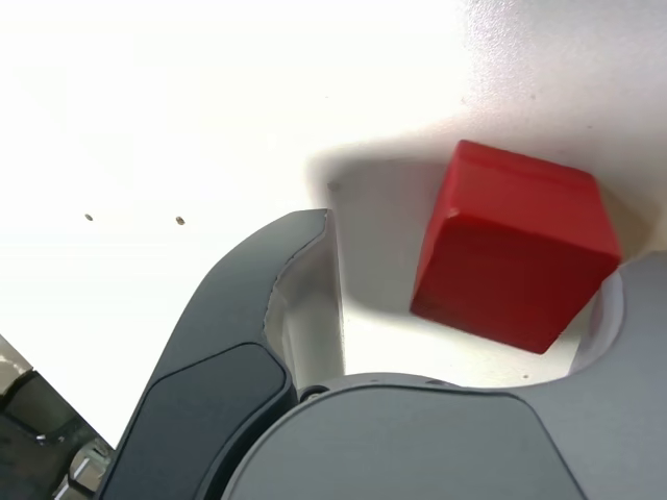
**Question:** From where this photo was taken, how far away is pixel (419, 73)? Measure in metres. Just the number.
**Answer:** 0.114

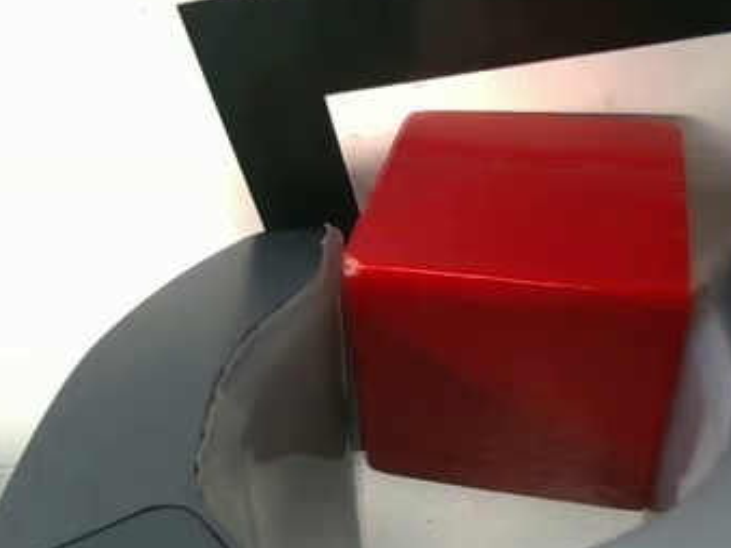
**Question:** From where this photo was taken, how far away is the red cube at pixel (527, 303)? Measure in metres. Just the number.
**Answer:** 0.098

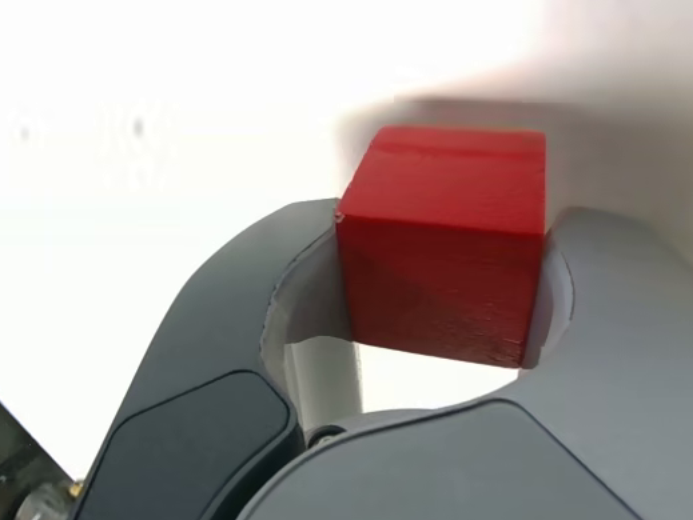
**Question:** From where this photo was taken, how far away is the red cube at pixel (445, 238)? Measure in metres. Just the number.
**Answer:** 0.099

